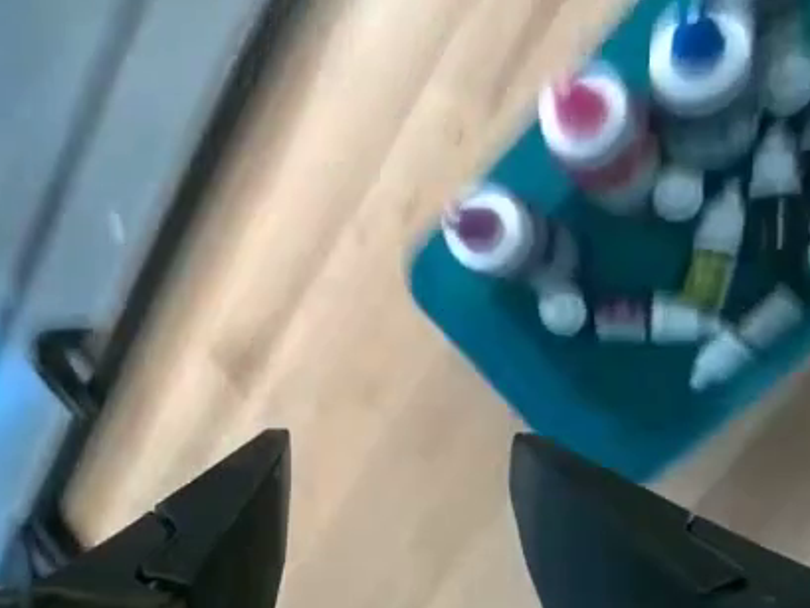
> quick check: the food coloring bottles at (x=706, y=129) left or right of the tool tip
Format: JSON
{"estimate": "right"}
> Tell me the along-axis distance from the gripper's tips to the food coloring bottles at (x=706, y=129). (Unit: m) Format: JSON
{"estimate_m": 0.122}
